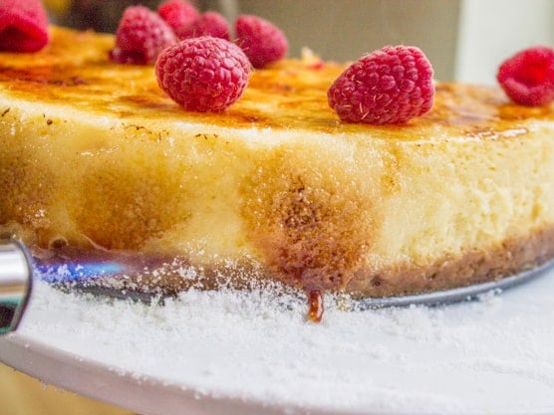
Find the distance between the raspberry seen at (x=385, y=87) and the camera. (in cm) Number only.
25

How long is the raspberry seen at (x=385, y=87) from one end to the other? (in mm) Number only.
23

